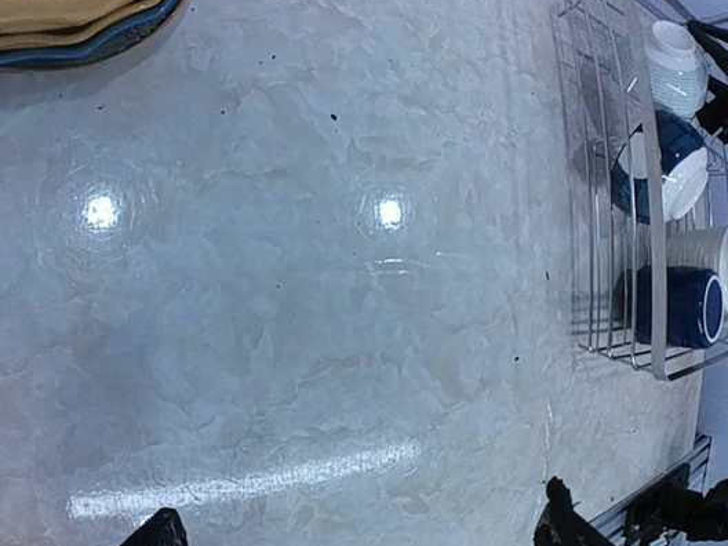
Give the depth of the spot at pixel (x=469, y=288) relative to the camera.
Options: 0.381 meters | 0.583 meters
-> 0.381 meters
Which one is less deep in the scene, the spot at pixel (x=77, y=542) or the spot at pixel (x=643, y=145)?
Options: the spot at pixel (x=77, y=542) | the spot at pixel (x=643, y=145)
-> the spot at pixel (x=77, y=542)
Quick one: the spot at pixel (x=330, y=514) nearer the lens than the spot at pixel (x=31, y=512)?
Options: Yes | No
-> No
